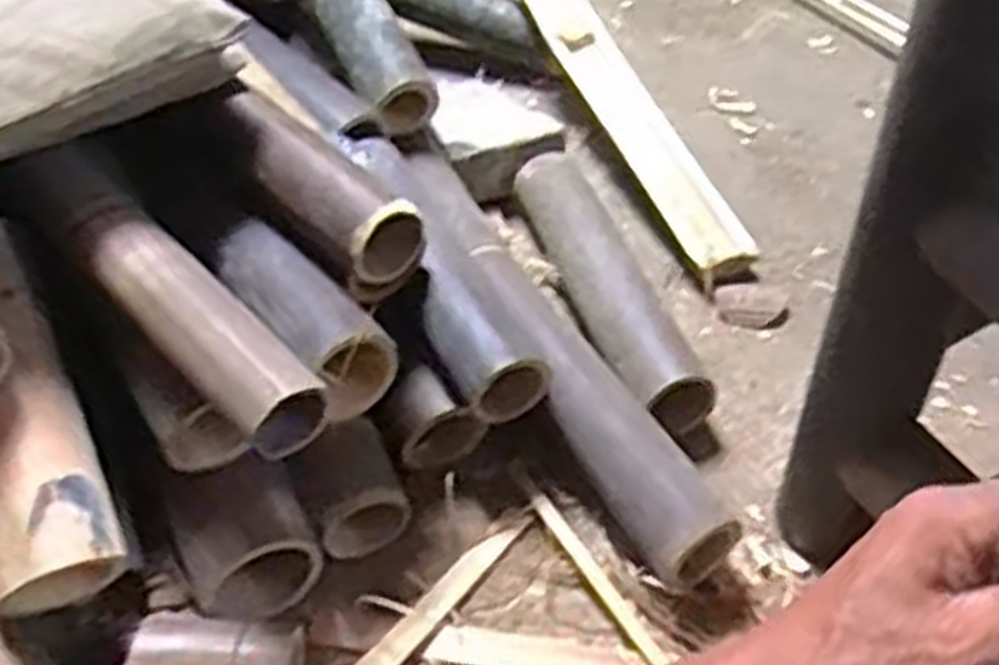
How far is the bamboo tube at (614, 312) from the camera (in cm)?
93.3
